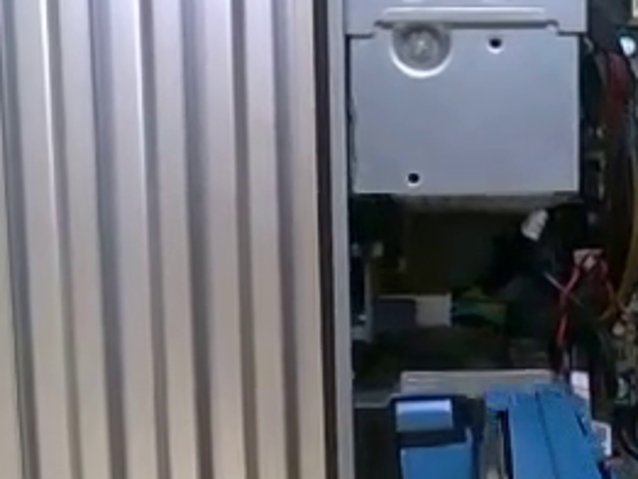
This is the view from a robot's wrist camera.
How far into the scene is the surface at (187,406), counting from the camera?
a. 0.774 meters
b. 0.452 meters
b.
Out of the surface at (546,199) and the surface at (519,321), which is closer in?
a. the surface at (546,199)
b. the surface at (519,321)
a.
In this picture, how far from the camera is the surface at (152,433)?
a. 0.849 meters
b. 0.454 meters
b.
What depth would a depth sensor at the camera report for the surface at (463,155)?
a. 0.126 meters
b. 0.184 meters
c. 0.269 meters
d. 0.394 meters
c.
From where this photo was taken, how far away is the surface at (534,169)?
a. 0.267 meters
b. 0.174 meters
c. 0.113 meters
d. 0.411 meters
a.
